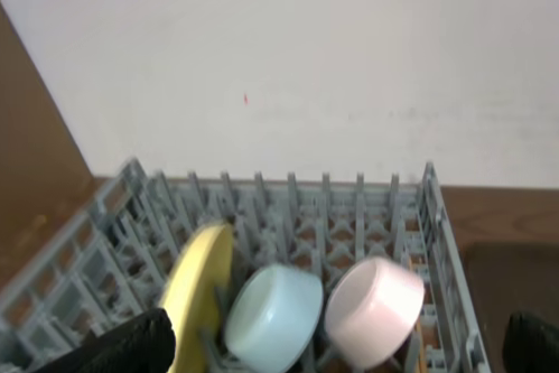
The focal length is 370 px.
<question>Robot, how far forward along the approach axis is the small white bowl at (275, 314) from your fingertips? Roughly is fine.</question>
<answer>19 centimetres</answer>
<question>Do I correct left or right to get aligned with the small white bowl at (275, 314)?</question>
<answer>Left</answer>
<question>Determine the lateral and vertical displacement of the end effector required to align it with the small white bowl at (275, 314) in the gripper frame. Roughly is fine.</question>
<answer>5 centimetres left; 17 centimetres down</answer>
